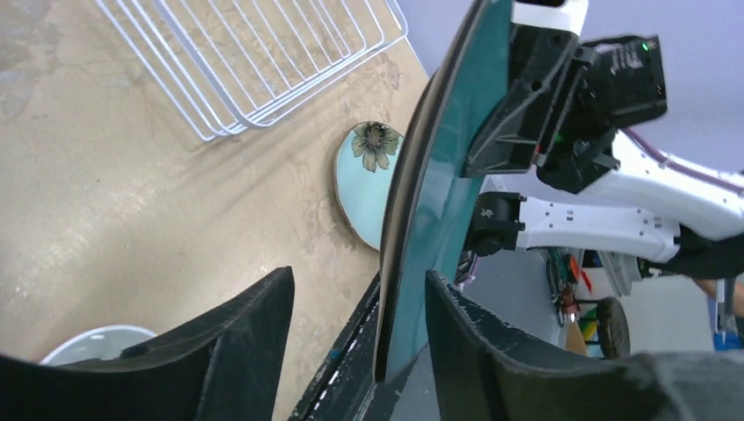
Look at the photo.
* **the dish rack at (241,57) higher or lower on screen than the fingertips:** higher
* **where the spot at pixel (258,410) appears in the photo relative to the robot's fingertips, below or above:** below
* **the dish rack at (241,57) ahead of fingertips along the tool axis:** 349 mm
